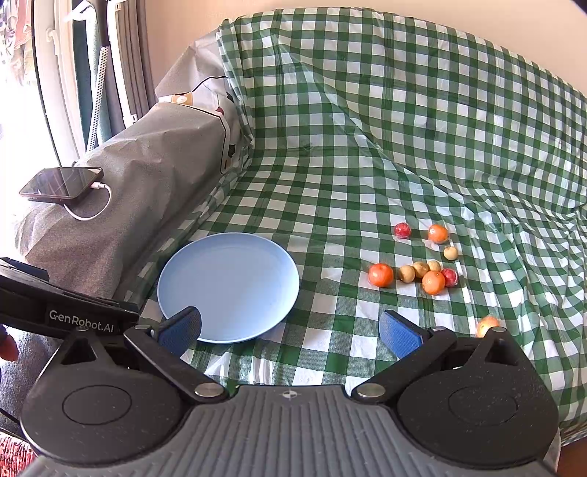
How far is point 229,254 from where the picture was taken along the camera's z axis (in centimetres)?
42.1

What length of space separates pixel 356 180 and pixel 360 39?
14.83 inches

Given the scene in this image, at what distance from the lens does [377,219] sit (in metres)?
0.52

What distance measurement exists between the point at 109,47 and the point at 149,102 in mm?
388

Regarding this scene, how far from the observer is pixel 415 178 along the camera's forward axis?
554mm

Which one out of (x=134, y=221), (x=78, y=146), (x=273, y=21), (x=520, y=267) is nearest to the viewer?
(x=134, y=221)

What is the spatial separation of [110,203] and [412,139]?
0.66 meters

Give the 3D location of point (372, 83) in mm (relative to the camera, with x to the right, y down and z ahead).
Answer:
(202, -403, 576)

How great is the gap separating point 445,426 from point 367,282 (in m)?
0.37

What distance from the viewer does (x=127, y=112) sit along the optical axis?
702mm

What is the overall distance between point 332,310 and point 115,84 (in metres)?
0.94

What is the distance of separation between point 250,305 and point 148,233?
20.0cm

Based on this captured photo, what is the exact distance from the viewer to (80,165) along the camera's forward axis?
336 mm

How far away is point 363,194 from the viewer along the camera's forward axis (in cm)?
57.1

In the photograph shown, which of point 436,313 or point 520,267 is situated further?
point 520,267

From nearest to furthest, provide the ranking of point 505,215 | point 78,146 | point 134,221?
point 134,221 < point 505,215 < point 78,146

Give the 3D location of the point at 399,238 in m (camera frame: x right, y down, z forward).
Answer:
(0.199, -0.014, 0.478)

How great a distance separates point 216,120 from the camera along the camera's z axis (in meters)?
0.54

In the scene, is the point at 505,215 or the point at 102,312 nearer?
the point at 102,312

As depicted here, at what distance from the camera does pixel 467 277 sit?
40.6 centimetres

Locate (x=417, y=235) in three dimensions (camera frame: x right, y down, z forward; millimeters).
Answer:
(241, -19, 487)

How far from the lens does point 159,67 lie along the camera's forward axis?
83.0 centimetres

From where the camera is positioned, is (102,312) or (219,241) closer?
(102,312)
